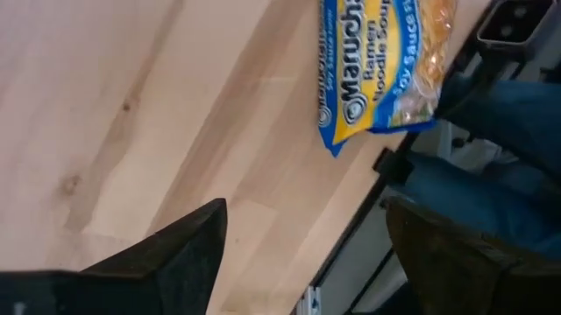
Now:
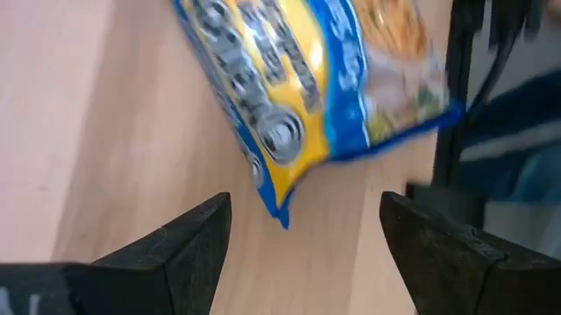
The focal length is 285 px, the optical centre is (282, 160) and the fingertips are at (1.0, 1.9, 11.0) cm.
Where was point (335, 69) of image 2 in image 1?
[395, 81]
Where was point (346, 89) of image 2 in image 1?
[395, 94]
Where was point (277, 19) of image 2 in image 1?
[382, 41]
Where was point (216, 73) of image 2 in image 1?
[336, 56]
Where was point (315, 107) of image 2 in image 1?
[377, 99]
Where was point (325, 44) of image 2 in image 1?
[397, 65]
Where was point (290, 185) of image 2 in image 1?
[347, 137]
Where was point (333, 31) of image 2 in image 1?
[404, 58]
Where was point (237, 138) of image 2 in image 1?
[319, 92]
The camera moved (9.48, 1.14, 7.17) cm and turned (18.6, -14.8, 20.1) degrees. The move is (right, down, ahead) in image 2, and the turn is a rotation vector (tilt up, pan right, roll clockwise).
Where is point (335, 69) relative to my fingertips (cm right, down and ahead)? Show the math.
Match in image 1: (395, 81)
Lens distortion: small
Without the rotation = (395, 81) rotated by (-18.6, 14.8, -20.1) degrees = (458, 120)
Disparity in x = 458 - 335 = 123 px
Pixels from centre = 458 - 282 = 176 px
Depth = (focal length × move right - pixels from centre × move ahead) / disparity = (285 × 9.48 - 176 × 7.17) / 123 = (2701.8 - 1261.92) / 123 = 1439.88 / 123 = 11.7 cm
Right of the camera = (x - centre x) × depth / focal length = (335 - 282) × 11.7 / 285 = 2.2 cm
Down from the camera = (y - centre y) × depth / focal length = (69 - 160) × 11.7 / 285 = -3.7 cm
Offset = (right, down, depth) - fingertips = (2.2, -3.7, 11.7) - (1.0, 1.9, 11.0) = (1.2, -5.6, 0.7) cm
Is that point where the fingertips would close? no
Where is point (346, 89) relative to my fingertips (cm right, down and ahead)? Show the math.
Match in image 1: (395, 94)
Lens distortion: small
Without the rotation = (395, 94) rotated by (-18.6, 14.8, -20.1) degrees = (465, 132)
Disparity in x = 465 - 346 = 119 px
Pixels from centre = 465 - 282 = 183 px
Depth = (focal length × move right - pixels from centre × move ahead) / disparity = (285 × 9.48 - 183 × 7.17) / 119 = (2701.8 - 1312.11) / 119 = 1389.69 / 119 = 11.7 cm
Right of the camera = (x - centre x) × depth / focal length = (346 - 282) × 11.7 / 285 = 2.6 cm
Down from the camera = (y - centre y) × depth / focal length = (89 - 160) × 11.7 / 285 = -2.9 cm
Offset = (right, down, depth) - fingertips = (2.6, -2.9, 11.7) - (1.0, 1.9, 11.0) = (1.6, -4.8, 0.7) cm
Is that point where the fingertips would close? no
